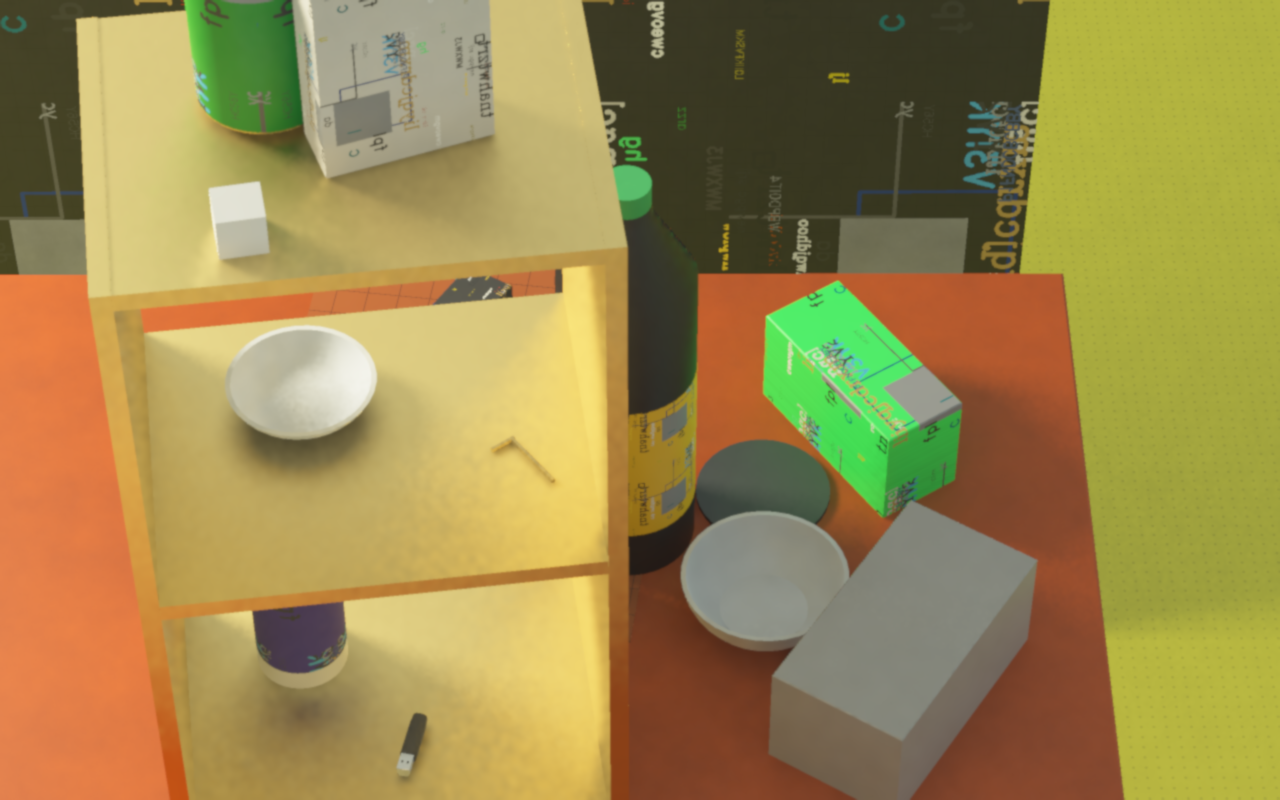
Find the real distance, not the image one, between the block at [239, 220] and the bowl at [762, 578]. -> about 2.1 ft
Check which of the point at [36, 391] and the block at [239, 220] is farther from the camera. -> the point at [36, 391]
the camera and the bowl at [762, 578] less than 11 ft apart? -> yes
